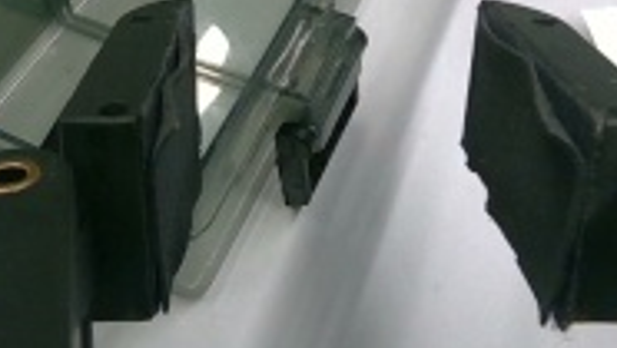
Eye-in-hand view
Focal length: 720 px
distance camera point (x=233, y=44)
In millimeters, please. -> It's roughly 161 mm from the lens.
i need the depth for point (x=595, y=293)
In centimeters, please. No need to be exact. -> It's 9 cm away.
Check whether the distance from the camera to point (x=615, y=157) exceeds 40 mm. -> Yep.
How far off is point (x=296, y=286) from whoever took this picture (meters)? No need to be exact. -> 0.13 m or so.
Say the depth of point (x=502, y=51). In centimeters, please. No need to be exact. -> I'd say 9 cm.
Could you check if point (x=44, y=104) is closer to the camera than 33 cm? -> Yep.
